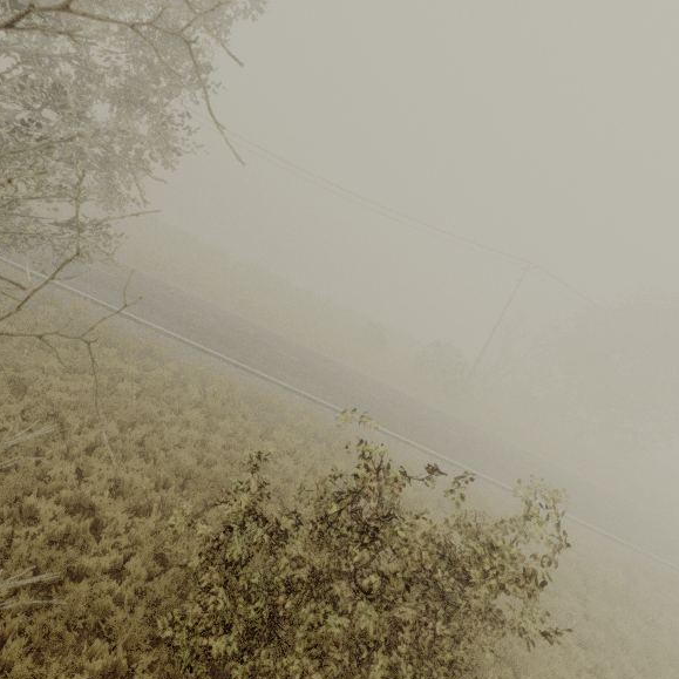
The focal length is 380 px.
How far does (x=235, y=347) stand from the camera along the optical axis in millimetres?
18563

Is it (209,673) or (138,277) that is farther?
(138,277)

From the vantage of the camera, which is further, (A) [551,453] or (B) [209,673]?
(A) [551,453]

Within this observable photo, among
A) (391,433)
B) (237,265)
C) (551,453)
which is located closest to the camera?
(391,433)

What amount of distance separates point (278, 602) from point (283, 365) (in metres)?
14.1

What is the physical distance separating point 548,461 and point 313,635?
24624 millimetres

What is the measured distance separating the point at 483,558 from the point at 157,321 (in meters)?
16.4

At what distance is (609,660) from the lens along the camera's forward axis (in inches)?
402

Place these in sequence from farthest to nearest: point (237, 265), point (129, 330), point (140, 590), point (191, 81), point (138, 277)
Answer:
point (237, 265) > point (138, 277) > point (129, 330) > point (191, 81) > point (140, 590)

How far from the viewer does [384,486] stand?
5.81 meters

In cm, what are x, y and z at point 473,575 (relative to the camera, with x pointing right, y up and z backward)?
(181, -318, -511)

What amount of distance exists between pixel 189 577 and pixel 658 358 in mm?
33960

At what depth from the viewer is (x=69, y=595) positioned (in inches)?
242

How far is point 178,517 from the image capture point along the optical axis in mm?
5524

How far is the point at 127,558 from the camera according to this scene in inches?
292

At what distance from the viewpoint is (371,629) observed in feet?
15.2

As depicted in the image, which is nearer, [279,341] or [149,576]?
[149,576]

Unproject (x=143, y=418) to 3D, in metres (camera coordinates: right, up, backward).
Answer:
(-5.70, -2.28, -11.24)

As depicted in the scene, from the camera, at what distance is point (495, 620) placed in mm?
5491

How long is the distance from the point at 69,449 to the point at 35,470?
110 centimetres

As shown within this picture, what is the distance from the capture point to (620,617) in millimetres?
12493

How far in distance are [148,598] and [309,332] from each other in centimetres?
2183
